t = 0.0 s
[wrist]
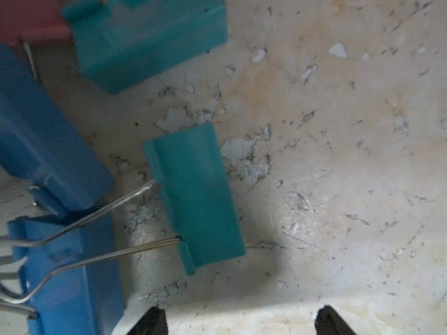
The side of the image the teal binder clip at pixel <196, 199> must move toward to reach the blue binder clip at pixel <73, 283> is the left.
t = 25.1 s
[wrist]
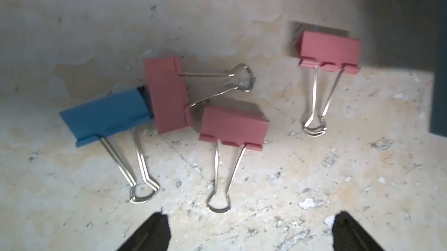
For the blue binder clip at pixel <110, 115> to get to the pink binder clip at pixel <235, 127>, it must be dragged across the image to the right.
